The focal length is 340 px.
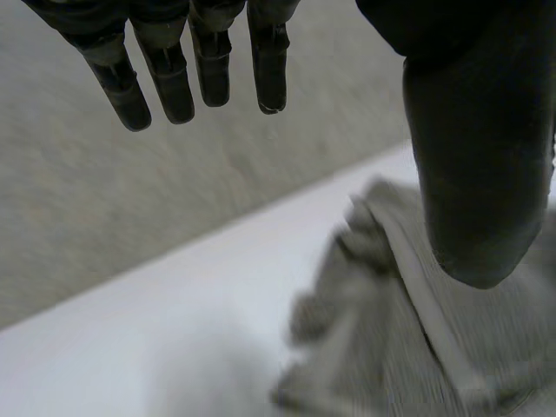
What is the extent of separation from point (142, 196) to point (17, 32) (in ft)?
0.91

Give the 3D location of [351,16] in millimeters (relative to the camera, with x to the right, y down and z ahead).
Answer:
(149, -401, 695)

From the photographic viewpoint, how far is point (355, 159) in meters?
0.77

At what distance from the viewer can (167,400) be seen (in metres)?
0.34

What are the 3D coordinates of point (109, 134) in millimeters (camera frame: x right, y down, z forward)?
(-269, -122, 538)

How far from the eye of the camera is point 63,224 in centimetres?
53.4

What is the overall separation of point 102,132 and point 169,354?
1.166 ft

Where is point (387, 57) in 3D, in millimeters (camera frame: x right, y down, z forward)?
(244, -344, 759)

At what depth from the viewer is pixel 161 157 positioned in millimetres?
581

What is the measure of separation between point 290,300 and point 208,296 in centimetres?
12.2

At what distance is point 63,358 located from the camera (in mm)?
425

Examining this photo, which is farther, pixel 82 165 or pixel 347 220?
pixel 82 165

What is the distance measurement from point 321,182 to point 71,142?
18.38 inches

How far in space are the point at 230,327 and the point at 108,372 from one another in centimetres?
14.6

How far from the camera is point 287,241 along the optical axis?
546mm

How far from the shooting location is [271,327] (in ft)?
1.29

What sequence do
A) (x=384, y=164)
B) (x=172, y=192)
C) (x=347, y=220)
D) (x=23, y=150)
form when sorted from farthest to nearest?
(x=384, y=164) > (x=172, y=192) > (x=23, y=150) > (x=347, y=220)

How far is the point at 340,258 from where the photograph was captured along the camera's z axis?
403 mm

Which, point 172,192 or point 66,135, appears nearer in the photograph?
point 66,135

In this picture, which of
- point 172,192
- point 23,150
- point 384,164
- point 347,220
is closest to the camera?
point 347,220

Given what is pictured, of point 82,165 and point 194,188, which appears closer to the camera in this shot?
point 82,165

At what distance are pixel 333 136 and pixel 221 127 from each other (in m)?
0.25

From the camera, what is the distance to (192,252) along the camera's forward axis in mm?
599
